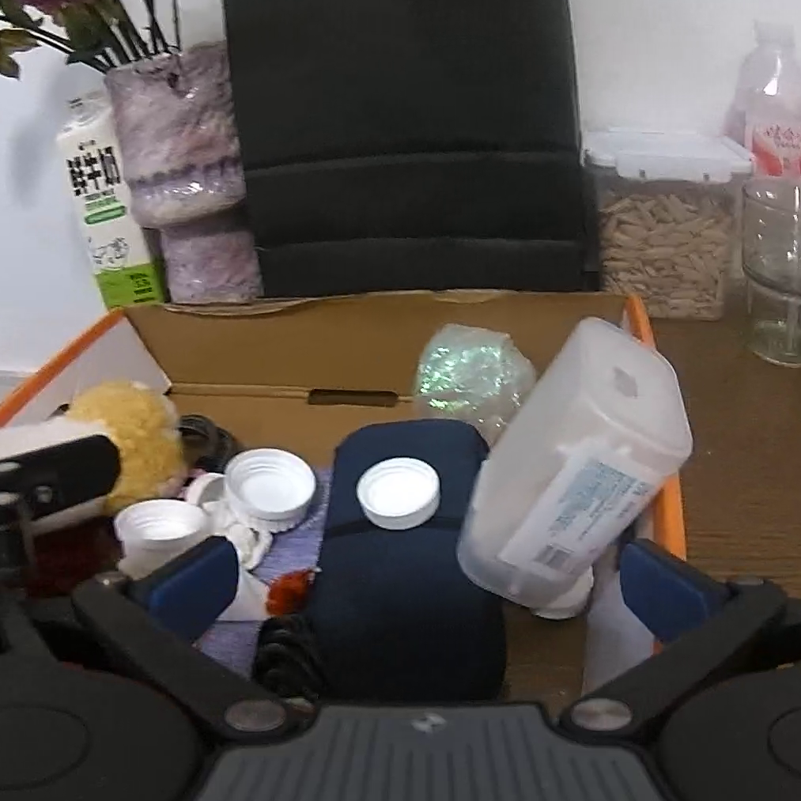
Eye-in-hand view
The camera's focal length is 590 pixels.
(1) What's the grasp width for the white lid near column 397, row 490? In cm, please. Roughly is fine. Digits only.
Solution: 3
